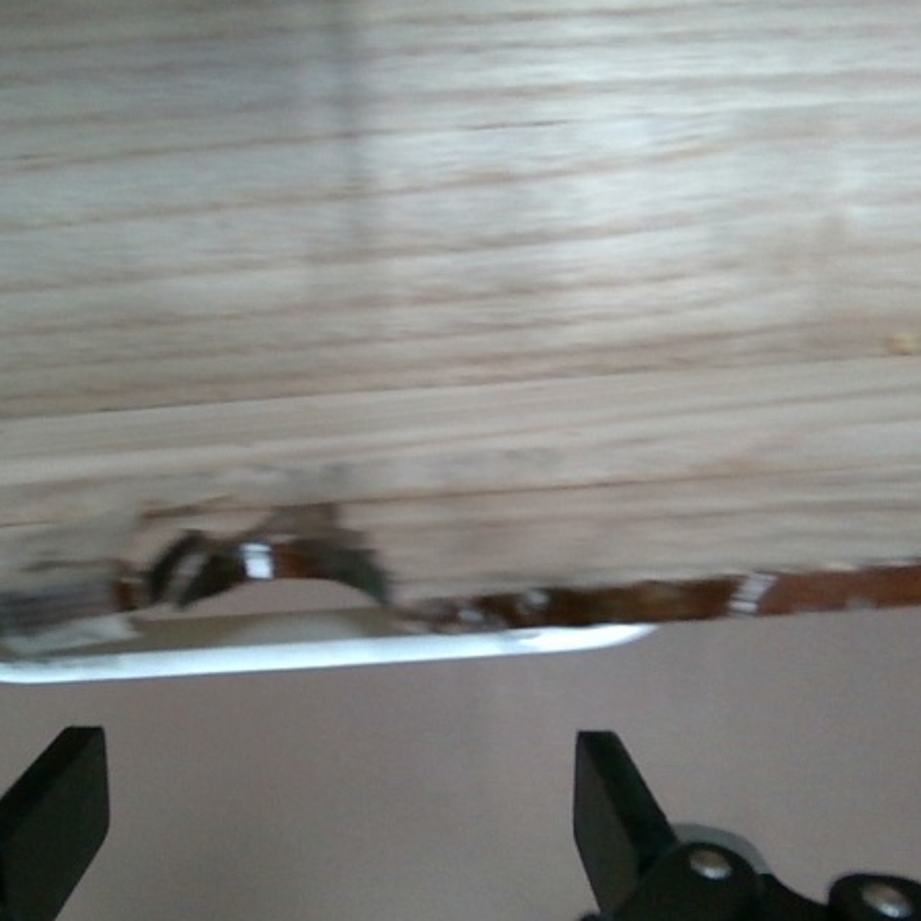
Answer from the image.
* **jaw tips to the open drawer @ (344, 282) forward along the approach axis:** 0.024 m
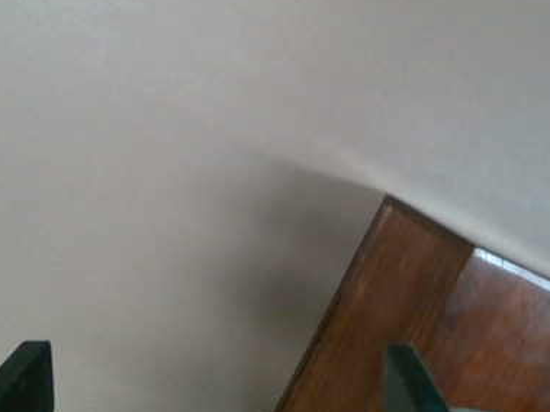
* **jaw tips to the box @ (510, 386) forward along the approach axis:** 0.249 m
